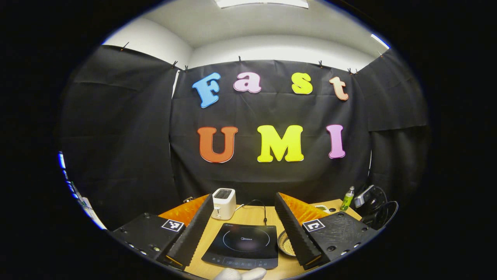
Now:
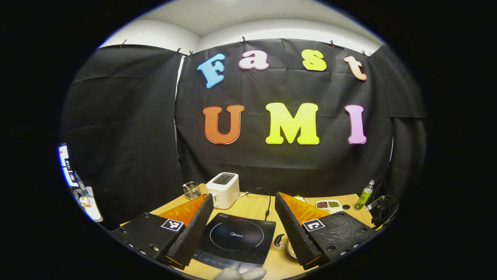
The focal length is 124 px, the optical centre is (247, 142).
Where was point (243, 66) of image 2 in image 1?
[237, 88]
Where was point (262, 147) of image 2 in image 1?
[254, 165]
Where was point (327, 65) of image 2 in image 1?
[313, 88]
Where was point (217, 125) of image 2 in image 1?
[212, 144]
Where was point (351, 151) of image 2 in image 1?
[332, 164]
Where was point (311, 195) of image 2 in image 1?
hidden
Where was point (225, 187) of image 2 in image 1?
[226, 201]
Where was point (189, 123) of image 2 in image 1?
[184, 140]
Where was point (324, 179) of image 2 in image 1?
[310, 190]
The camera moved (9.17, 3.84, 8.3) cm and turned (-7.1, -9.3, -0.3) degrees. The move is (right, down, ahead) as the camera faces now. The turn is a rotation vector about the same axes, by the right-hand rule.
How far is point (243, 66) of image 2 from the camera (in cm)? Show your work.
Match in image 1: (237, 88)
Lens distortion: too large to triangulate
Estimated depth ≈ 73.6 cm
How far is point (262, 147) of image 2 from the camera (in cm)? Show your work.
Match in image 1: (254, 165)
Lens distortion: small
With the camera's turn undone = (254, 165) rotated by (7.1, 9.3, 0.3) degrees = (274, 150)
Disparity in x = 274 − 262 = 12 px
Pixels from centre = 274 − 247 = 27 px
Depth = (focal length × move right − pixels from centre × move ahead) / disparity = (124 × 9.17 − 27 × 8.3) / 12 = (1137.08 − 224.1) / 12 = 912.98 / 12 = 76.1 cm
